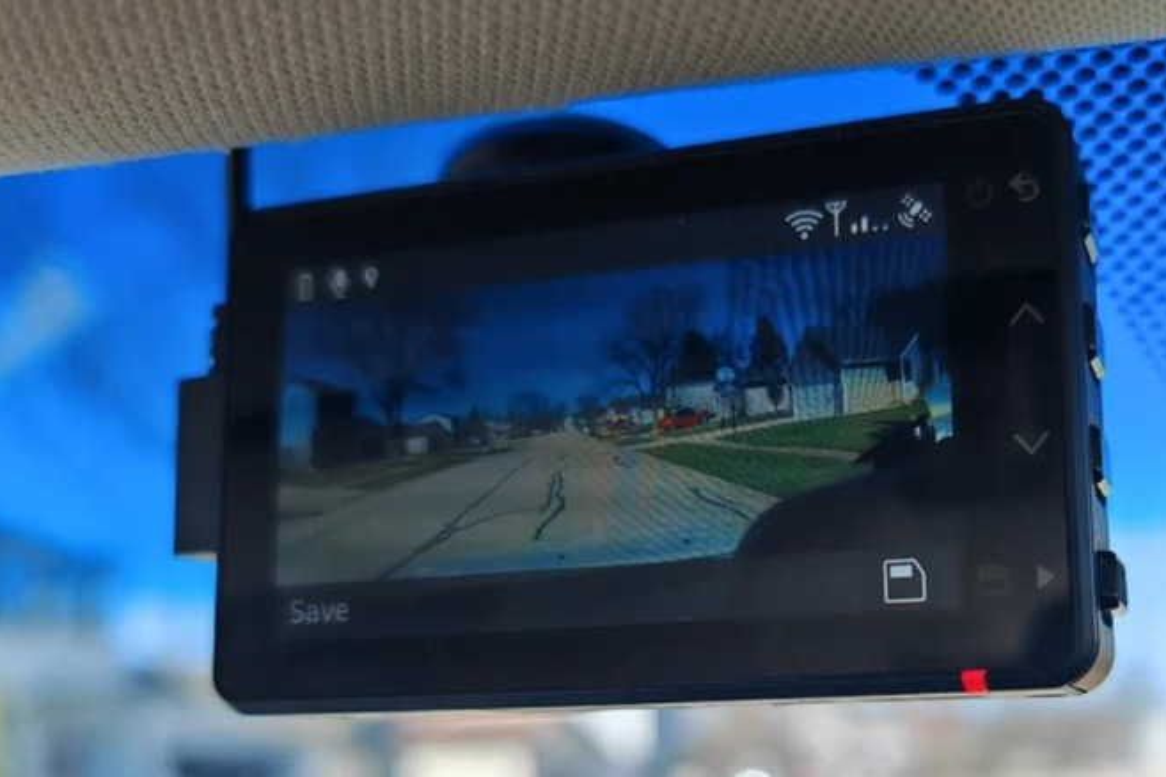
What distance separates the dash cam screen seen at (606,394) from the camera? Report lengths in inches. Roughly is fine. around 10 in
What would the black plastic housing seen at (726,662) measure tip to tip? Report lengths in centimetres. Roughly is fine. around 9 cm
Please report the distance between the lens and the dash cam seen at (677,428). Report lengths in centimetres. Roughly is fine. around 24 cm
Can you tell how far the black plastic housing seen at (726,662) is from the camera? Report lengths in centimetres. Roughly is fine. around 24 cm
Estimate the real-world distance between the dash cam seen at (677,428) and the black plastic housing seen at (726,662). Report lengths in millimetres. around 24 mm
